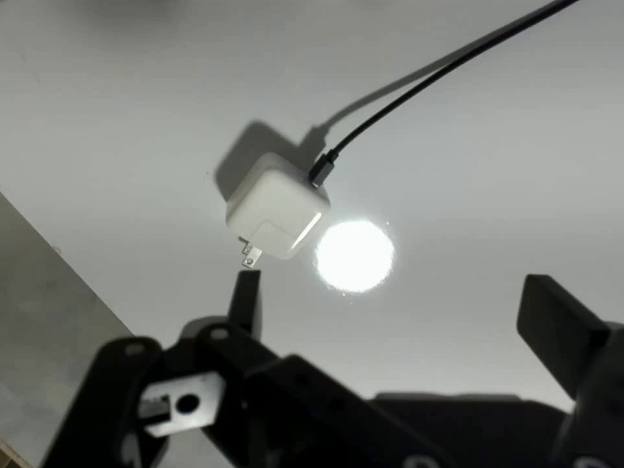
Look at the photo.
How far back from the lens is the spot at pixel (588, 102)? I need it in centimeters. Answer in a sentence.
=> The distance between the lens and the spot at pixel (588, 102) is 27.4 cm.
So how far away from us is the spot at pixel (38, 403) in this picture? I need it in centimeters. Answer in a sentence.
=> Seen from the camera, the spot at pixel (38, 403) lies at a depth of 35.8 cm.
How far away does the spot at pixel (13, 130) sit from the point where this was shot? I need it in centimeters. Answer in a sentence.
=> The spot at pixel (13, 130) lies at roughly 25.4 cm from the camera.
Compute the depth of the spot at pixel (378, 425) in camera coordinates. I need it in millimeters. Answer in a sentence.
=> In camera coordinates, the spot at pixel (378, 425) has a depth of 77 mm.
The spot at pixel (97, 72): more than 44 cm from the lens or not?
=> no
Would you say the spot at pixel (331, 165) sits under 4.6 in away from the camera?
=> no
